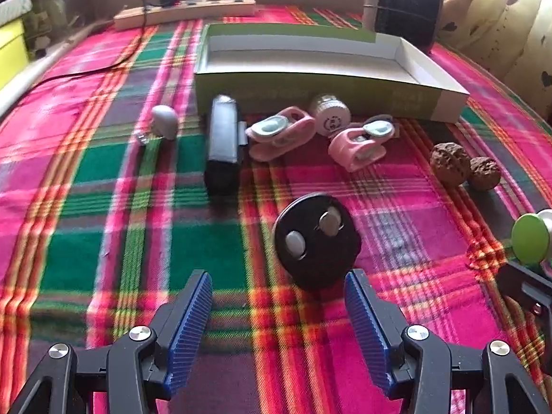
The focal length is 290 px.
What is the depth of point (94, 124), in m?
0.201
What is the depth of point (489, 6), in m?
0.469
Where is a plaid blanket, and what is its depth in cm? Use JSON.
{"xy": [39, 258], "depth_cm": 12.1}
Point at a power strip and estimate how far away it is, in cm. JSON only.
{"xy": [182, 11], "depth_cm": 40.8}
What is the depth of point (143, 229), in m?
0.142
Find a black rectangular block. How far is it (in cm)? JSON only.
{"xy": [222, 144], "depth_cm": 15.0}
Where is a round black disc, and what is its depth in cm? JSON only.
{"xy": [317, 240], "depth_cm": 11.8}
